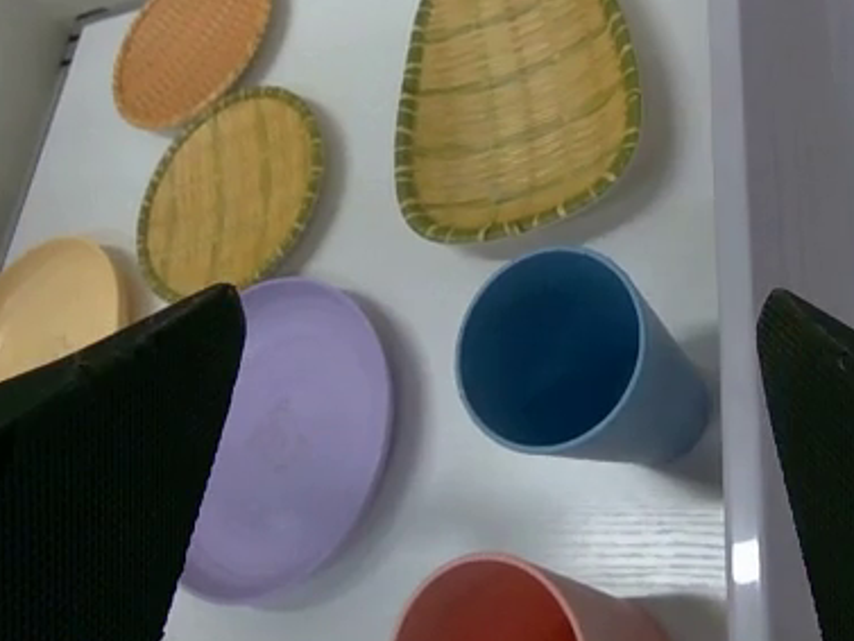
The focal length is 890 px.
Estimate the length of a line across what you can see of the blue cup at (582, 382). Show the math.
Physical size ≈ 8.4 cm
Endpoints: (575, 458), (595, 251)
Size in the image = √((595 - 575)² + (458 - 251)²) = 208 px
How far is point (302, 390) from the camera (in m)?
0.570
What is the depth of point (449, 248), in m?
0.566
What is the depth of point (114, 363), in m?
0.107
